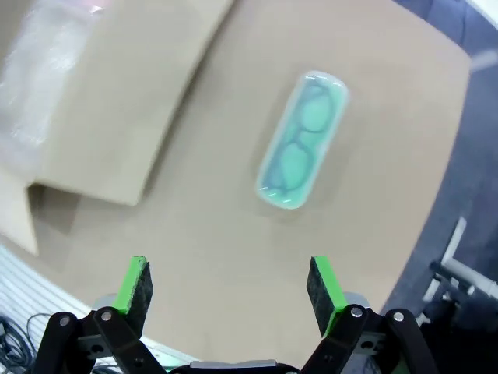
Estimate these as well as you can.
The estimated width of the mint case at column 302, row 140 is 6.5 cm.
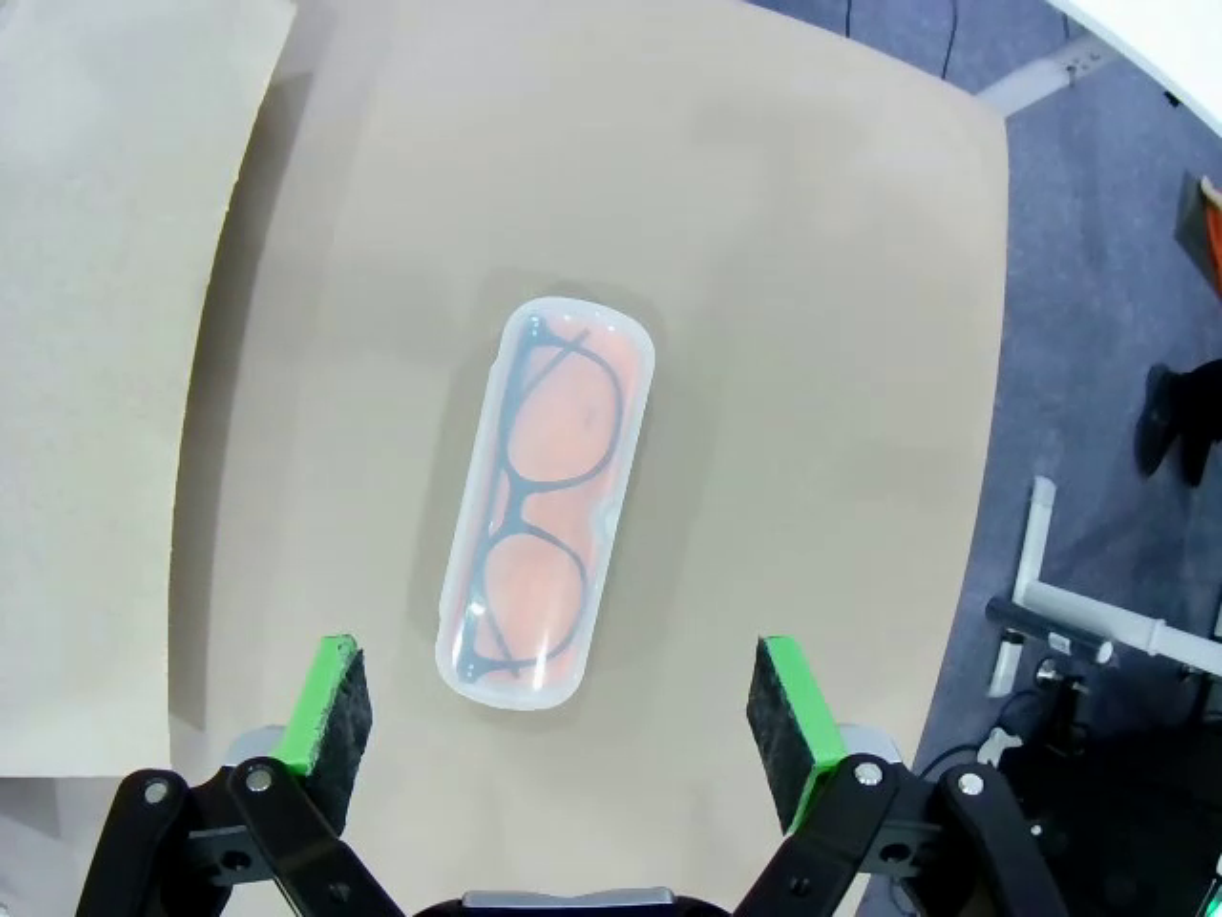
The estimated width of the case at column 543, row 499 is 6.4 cm.
